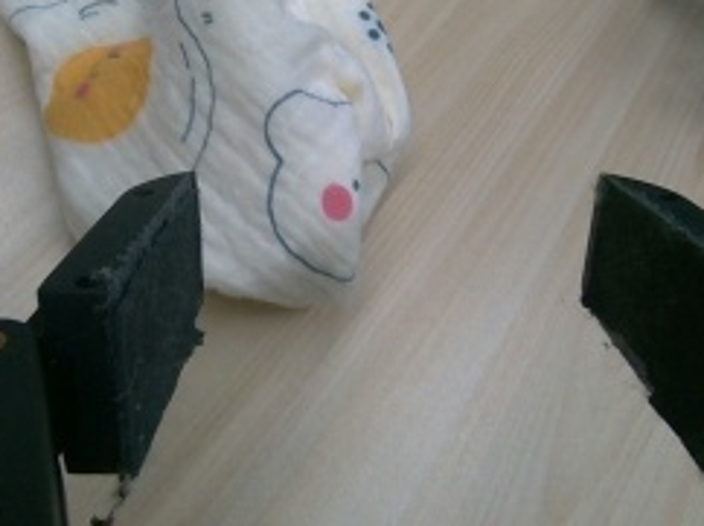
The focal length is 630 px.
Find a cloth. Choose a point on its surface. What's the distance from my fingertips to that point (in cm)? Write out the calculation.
Where the fingertips would meet: pixel (394, 219), depth ≈ 11.4 cm
Cloth: pixel (205, 65), depth ≈ 14.6 cm
Ahead = object depth − fingertip depth = 14.6 − 11.4 = 3.2 cm
Right of the fingertips ≈ -4.1 cm
Down from the fingertips ≈ -3.3 cm
Total distance = √(ahead² + right² + down²) = √(3.2² + (-4.1)² + (-3.3)²) = 6.2 cm
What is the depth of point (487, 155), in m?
0.226
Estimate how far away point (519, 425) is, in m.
0.183
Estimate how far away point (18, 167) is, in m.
0.167
